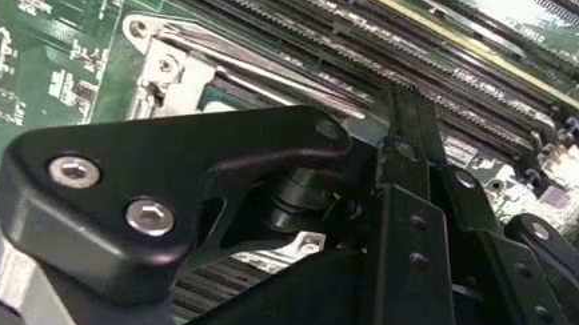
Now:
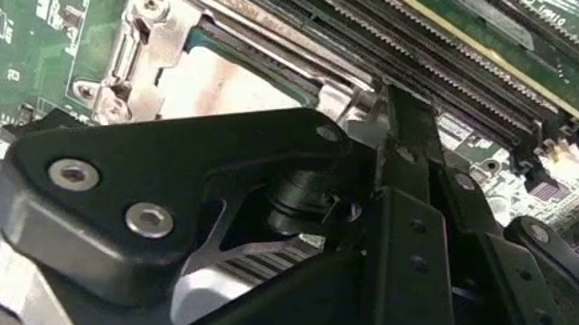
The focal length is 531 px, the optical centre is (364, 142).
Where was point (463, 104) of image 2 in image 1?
[465, 125]
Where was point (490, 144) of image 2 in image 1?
[492, 163]
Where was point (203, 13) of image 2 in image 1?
[216, 70]
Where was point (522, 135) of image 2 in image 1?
[522, 149]
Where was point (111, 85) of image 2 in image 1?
hidden
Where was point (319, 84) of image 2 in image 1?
hidden
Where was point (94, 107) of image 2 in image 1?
hidden
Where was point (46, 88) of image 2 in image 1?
hidden
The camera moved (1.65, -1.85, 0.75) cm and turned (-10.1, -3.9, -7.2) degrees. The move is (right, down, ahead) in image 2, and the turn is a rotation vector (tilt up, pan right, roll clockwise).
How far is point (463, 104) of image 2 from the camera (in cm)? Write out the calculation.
In image 1: (465, 125)
Lens distortion: small
Corrected for the turn = (465, 125) rotated by (10.1, 3.9, 7.2) degrees = (513, 45)
Parallax in y = 45 - 104 = -59 px
Pixels from centre = 45 - 142 = -97 px
Depth = (focal length * move down - pixels from centre * move ahead) / parallax = (531 * (-1.85) - (-97) * 0.75) / (-59) = (-982.35 - (-72.75)) / (-59) = -909.6 / (-59) = 15.4 cm
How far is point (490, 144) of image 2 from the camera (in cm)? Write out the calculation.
In image 1: (492, 163)
Lens distortion: small
Corrected for the turn = (492, 163) rotated by (10.1, 3.9, 7.2) degrees = (534, 87)
Parallax in y = 87 - 144 = -57 px
Pixels from centre = 87 - 142 = -55 px
Depth = (focal length * move down - pixels from centre * move ahead) / parallax = (531 * (-1.85) - (-55) * 0.75) / (-57) = (-982.35 - (-41.25)) / (-57) = -941.1 / (-57) = 16.5 cm
